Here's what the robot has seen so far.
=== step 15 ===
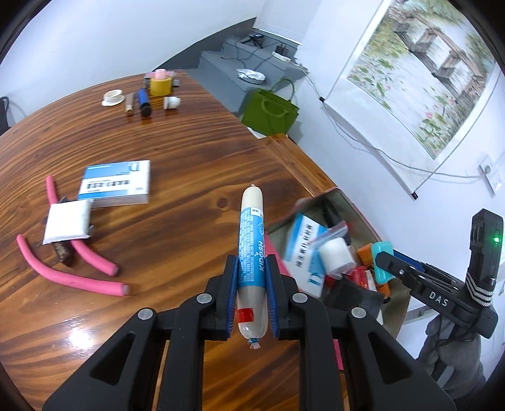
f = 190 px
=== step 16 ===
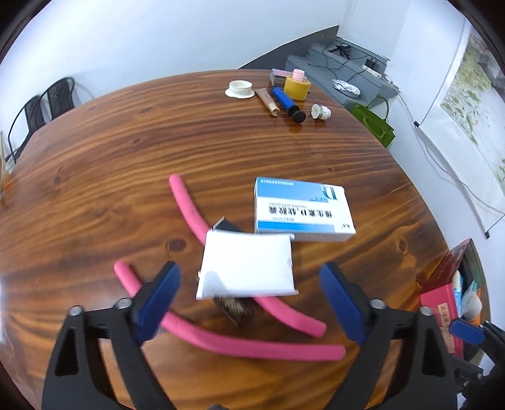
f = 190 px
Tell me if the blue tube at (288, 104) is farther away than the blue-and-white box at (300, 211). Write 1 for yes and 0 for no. 1
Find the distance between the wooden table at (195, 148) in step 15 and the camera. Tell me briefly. The depth is 33.3 centimeters.
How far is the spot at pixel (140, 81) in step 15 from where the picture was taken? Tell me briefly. That's 44.3 centimeters.
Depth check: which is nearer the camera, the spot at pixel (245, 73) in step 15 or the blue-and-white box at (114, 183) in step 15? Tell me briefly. I'd say the blue-and-white box at (114, 183) in step 15.
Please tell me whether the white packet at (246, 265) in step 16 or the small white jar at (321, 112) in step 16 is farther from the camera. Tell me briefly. The small white jar is deeper.
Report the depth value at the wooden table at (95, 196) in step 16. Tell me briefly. Approximately 20.7 centimeters.
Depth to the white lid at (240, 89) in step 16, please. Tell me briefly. Close to 35.5 centimeters.
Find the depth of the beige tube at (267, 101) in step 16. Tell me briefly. I'd estimate 33.9 centimeters.
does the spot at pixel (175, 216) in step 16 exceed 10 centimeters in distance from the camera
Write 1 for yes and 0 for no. 1
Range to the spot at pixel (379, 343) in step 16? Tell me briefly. Close to 4.6 centimeters.
